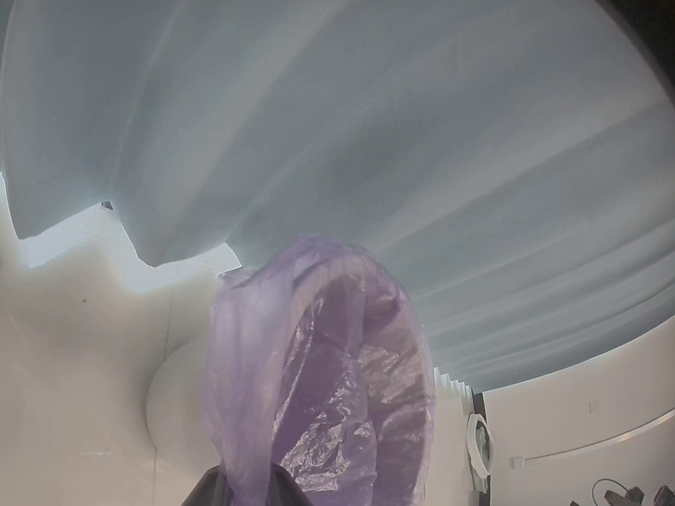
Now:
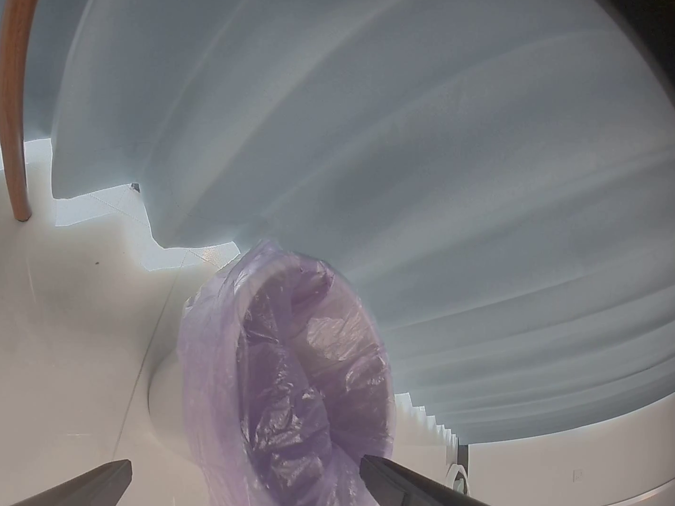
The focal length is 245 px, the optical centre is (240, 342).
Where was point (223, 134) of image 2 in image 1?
[205, 129]
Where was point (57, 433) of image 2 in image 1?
[90, 493]
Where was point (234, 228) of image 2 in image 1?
[227, 230]
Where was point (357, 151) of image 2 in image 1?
[353, 125]
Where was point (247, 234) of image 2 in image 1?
[240, 233]
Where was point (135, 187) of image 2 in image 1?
[106, 205]
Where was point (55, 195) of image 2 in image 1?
[21, 236]
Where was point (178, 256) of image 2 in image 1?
[170, 270]
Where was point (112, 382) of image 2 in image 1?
[133, 426]
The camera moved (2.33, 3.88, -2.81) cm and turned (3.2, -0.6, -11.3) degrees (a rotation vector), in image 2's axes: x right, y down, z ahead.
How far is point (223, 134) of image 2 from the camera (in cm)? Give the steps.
In image 1: (205, 129)
Lens distortion: too large to triangulate
Depth ~ 19.9 cm
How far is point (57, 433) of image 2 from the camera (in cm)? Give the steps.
In image 1: (90, 493)
Lens distortion: too large to triangulate
Depth ~ 25.7 cm
